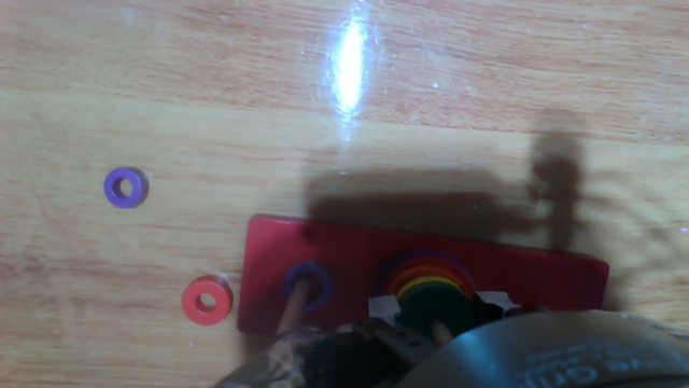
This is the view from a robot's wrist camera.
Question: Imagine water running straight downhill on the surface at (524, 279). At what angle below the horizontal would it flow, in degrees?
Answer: 2

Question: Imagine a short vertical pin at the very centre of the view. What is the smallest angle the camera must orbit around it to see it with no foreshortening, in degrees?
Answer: 82

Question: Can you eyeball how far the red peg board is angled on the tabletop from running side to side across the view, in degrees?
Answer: 0

